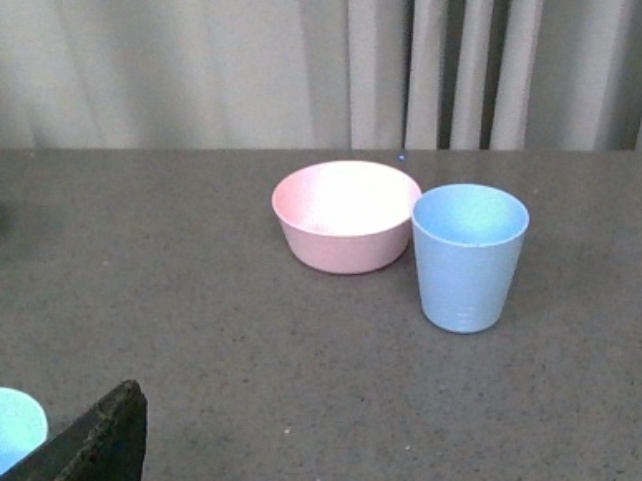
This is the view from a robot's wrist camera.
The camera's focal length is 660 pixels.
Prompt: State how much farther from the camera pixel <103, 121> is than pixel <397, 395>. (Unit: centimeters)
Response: approximately 32.2 cm

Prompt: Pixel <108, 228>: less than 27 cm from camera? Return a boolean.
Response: false

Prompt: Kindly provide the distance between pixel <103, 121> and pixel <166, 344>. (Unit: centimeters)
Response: approximately 36.0 cm

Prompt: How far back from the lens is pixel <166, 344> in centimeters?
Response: approximately 46.4 cm

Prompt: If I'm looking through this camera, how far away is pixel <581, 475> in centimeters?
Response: approximately 35.2 cm

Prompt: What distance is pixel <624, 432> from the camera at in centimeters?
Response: approximately 37.5 cm

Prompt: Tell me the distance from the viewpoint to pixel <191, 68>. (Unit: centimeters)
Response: approximately 69.8 cm

